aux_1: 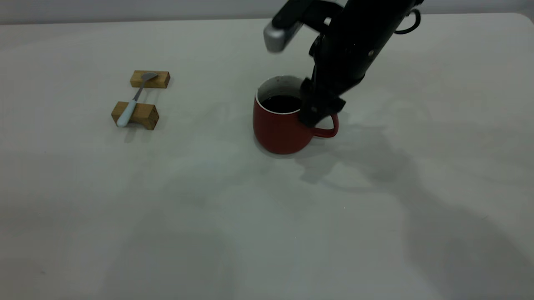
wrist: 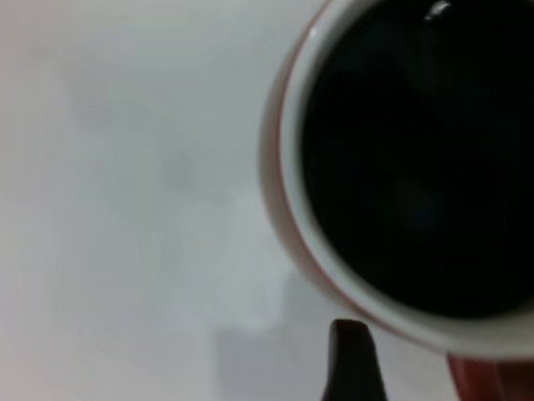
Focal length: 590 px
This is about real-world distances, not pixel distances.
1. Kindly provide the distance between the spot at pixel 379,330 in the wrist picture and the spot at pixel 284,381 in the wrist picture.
Around 42 mm.
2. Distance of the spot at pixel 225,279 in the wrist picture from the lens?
Around 233 mm.
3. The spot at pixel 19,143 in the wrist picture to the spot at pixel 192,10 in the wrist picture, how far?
Around 86 mm.
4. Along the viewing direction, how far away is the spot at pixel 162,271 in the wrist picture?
Around 233 mm.
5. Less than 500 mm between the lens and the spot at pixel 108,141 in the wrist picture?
Yep.
